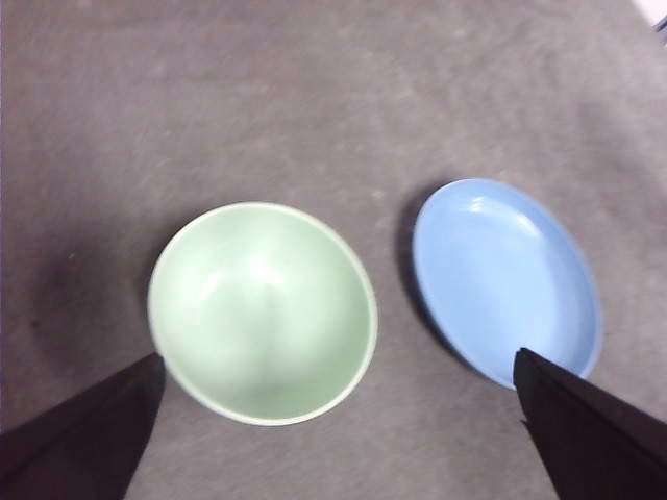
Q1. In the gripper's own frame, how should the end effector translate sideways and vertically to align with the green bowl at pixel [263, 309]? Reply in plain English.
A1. To center the green bowl at pixel [263, 309] on the tool axis, the gripper moves 5.6 centimeters left and 8.4 centimeters down.

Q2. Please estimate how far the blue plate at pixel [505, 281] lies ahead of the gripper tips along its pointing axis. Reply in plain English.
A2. Moving straight along its axis, the tool tip reaches the level of the blue plate at pixel [505, 281] after 29.7 centimeters.

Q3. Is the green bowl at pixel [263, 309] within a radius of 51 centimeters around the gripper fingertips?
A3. yes

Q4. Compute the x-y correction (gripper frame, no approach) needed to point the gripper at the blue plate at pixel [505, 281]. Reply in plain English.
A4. The alignment correction needed for the blue plate at pixel [505, 281] in the gripper's own frame is 15.1 centimeters right and 11.0 centimeters down.

